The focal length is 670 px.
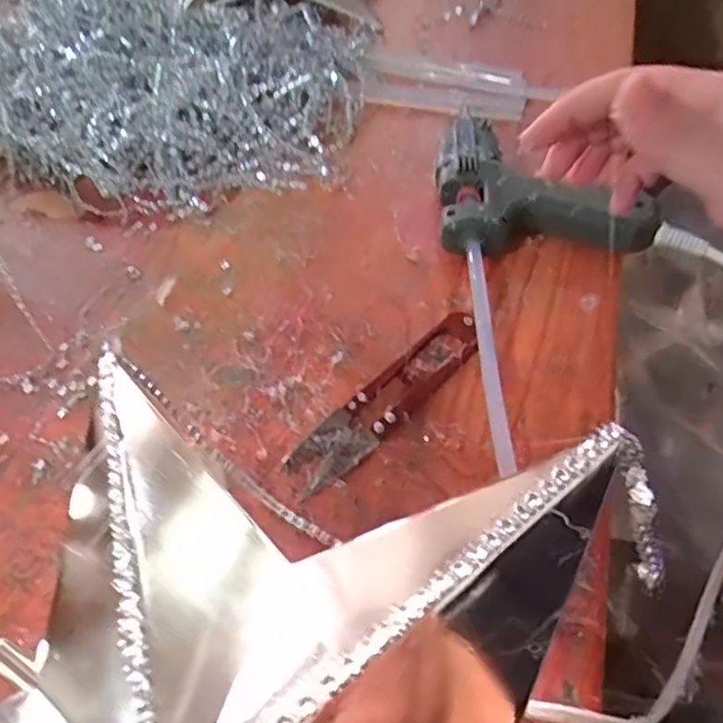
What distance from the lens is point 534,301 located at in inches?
13.47

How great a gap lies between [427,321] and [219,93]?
217 mm

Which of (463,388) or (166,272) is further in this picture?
(166,272)

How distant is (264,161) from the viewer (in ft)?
1.368

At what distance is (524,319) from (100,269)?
230mm

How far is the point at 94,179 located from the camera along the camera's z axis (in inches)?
15.93

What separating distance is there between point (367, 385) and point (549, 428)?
82 mm

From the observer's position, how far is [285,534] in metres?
0.271

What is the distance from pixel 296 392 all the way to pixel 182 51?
28.5cm

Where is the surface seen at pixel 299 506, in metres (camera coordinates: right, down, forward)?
(-0.026, 0.060, 0.279)

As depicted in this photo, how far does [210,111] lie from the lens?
42.4 cm

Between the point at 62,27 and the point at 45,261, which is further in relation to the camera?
the point at 62,27

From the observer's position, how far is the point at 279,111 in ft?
1.423

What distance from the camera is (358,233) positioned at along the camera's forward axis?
1.242ft

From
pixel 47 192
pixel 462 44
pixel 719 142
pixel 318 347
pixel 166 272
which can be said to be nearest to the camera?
pixel 719 142

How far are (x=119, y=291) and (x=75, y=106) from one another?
5.93 inches

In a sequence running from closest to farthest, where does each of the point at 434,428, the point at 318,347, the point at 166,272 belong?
the point at 434,428 → the point at 318,347 → the point at 166,272

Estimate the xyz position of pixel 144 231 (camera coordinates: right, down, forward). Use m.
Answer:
(-0.126, -0.075, 0.388)

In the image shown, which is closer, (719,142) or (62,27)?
(719,142)

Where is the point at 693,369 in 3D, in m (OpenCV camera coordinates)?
(0.271, 0.007, 0.554)

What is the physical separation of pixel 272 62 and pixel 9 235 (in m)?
0.207

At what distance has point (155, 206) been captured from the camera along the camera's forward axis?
395 mm

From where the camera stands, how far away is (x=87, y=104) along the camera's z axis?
423mm
